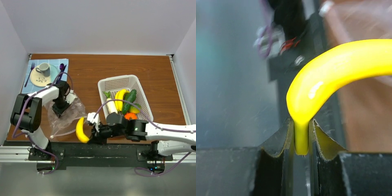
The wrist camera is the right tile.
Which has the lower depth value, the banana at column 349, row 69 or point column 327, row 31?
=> banana at column 349, row 69
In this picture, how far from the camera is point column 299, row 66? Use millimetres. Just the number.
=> 369
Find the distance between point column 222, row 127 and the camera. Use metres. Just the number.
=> 0.40
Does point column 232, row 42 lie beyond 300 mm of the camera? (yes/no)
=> yes
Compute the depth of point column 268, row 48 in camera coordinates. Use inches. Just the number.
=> 16
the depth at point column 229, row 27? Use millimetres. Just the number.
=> 482
